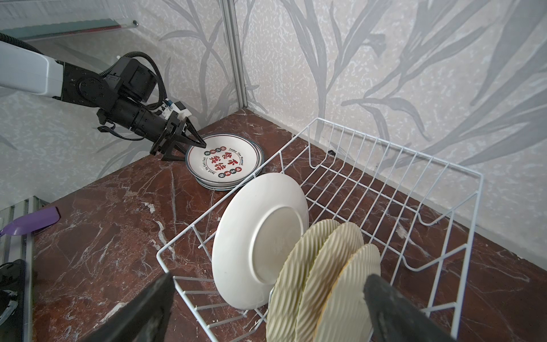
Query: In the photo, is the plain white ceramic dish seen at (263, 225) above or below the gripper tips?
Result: above
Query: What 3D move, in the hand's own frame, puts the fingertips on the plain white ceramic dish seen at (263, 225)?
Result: left: 0.8 centimetres; down: 9.3 centimetres; forward: 14.7 centimetres
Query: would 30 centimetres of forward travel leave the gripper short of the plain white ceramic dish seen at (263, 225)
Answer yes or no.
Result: no
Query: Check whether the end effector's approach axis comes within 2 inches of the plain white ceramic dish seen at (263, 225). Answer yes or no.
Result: no
